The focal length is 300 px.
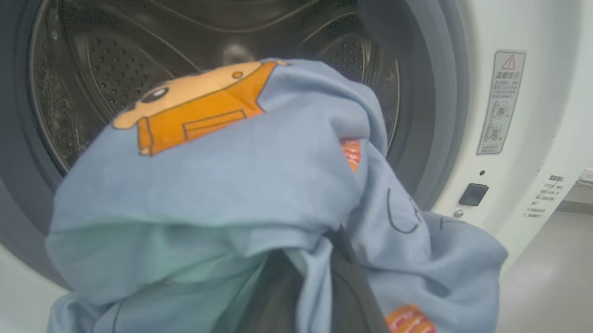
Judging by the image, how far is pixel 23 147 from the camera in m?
0.204

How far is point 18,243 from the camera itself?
0.637ft

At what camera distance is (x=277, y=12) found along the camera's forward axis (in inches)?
15.98

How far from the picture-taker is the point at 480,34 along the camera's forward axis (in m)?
0.172

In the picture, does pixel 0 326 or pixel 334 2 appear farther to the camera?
pixel 334 2

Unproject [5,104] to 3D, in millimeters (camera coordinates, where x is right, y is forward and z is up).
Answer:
(-177, 181, 38)

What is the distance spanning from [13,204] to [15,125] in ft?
0.175

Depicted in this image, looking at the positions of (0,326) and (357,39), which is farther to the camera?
(357,39)

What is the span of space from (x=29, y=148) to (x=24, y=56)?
6.4cm

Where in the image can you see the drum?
(176, 17)

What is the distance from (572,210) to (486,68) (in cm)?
154.8

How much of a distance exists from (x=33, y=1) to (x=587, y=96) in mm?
359

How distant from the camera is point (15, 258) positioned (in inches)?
7.83

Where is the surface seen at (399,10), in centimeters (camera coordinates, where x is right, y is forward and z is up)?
(5.9, 16.4, 9.0)

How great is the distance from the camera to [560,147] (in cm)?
21.1

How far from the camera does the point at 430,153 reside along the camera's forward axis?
0.701ft

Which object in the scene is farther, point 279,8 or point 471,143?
point 279,8

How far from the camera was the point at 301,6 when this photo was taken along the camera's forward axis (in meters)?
0.401
